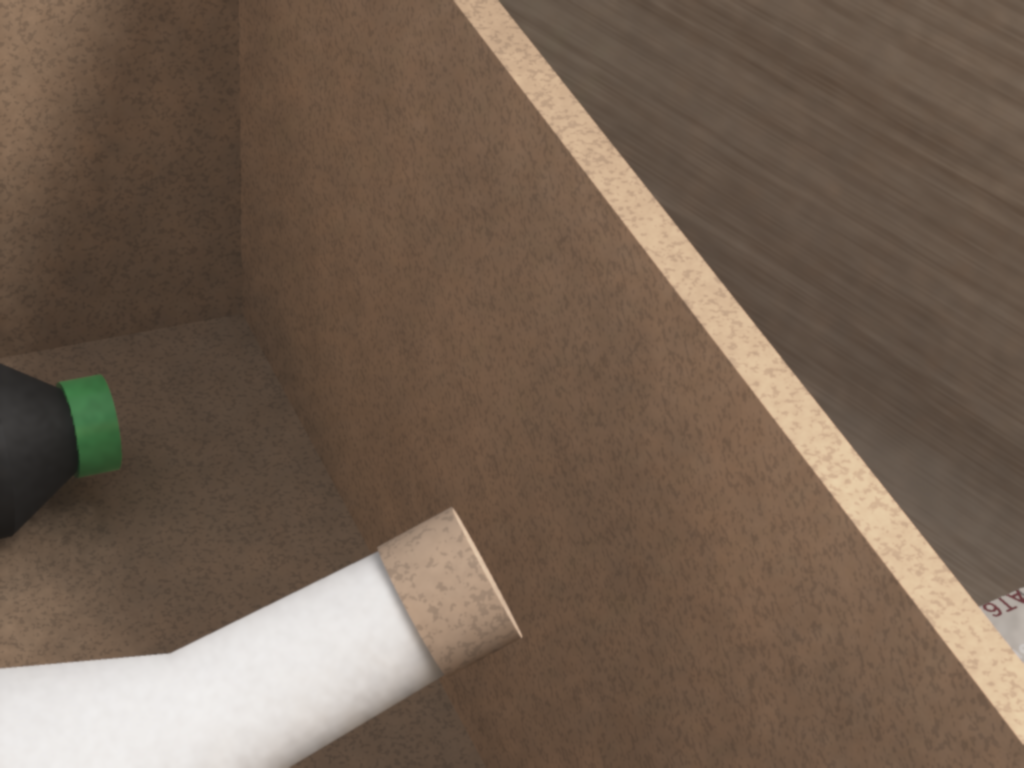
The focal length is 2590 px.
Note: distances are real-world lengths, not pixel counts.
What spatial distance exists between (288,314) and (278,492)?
0.060 metres

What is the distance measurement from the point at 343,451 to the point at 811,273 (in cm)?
17.0

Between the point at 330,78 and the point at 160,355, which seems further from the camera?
the point at 160,355

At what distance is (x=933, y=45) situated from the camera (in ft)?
2.550

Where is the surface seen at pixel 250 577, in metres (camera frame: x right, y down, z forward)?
(-0.079, 0.059, 0.787)

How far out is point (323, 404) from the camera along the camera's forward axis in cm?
81.8

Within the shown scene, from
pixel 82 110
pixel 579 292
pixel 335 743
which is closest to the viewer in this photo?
pixel 579 292

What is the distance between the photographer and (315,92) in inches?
29.97

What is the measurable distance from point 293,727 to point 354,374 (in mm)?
278

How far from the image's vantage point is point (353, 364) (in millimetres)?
778

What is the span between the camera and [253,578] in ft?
2.580

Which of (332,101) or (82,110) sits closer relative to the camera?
(332,101)

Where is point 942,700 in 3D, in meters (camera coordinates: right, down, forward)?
(0.077, 0.057, 0.463)

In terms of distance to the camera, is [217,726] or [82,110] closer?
[217,726]

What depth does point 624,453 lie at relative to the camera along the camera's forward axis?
0.584m

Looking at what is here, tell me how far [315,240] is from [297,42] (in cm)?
6.2

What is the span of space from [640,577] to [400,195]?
0.524 ft

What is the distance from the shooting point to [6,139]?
2.688ft

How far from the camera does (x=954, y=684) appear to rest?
1.500ft

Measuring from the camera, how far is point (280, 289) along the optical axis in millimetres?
841

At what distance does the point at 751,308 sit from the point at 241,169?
0.180m

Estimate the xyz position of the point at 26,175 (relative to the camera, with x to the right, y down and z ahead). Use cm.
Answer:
(-15.6, -6.7, 83.0)

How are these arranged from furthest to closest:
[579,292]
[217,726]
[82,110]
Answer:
1. [82,110]
2. [579,292]
3. [217,726]
